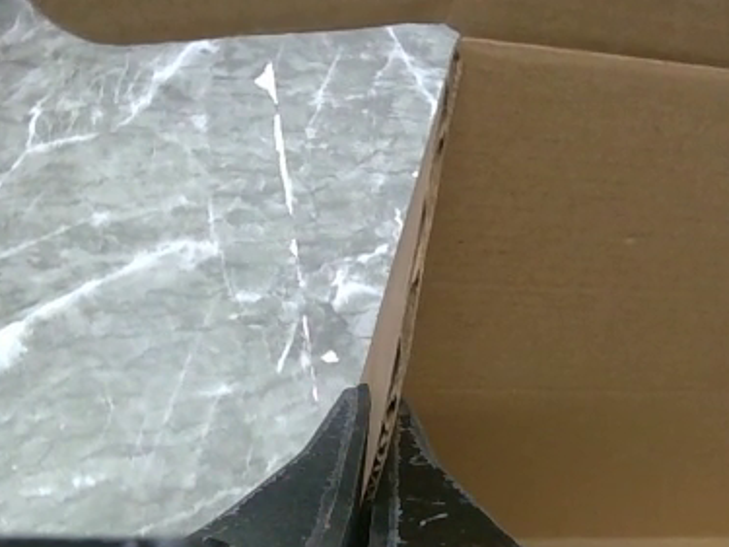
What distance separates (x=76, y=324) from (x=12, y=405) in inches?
1.54

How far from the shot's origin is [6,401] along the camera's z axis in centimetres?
27.0

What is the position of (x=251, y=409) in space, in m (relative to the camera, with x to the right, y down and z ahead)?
(-0.043, 0.052, 0.293)

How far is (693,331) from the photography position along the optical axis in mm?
173

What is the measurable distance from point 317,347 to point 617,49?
0.22 metres

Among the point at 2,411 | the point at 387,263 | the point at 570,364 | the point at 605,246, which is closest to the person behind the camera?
the point at 605,246

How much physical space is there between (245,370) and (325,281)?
0.06 metres

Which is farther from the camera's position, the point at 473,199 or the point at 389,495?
the point at 473,199

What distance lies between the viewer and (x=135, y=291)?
0.31m

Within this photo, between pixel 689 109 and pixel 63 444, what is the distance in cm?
23.0

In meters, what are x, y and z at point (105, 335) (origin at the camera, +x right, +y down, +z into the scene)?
(-0.098, 0.024, 0.294)

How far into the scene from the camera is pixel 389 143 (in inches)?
15.77

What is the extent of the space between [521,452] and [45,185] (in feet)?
0.75

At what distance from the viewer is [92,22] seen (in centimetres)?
8.8

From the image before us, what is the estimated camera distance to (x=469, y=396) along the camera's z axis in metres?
0.18

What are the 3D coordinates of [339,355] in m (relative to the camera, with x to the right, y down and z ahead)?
(-0.010, 0.034, 0.318)

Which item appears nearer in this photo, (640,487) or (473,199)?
(473,199)

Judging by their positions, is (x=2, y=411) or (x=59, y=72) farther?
(x=59, y=72)

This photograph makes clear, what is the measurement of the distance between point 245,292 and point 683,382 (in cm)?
18.8

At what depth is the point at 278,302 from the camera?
12.78 inches

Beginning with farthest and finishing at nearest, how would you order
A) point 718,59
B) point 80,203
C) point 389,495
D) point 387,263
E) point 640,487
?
point 387,263
point 80,203
point 640,487
point 718,59
point 389,495

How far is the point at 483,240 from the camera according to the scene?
0.460 feet

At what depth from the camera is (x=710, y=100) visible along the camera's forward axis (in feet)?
0.40
